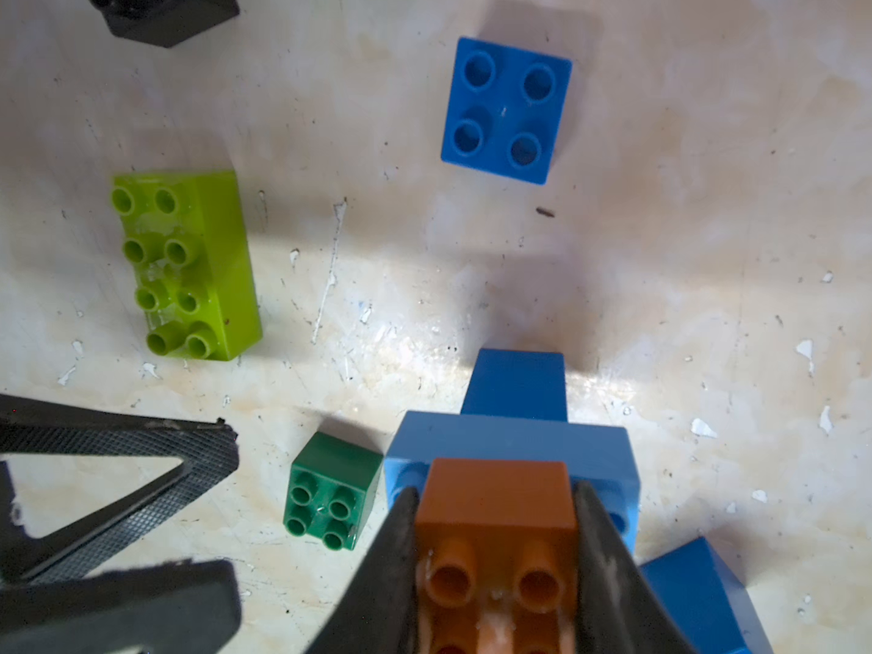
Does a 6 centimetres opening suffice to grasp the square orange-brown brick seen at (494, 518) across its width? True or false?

true

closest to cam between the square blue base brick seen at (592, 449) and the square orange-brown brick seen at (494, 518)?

square orange-brown brick

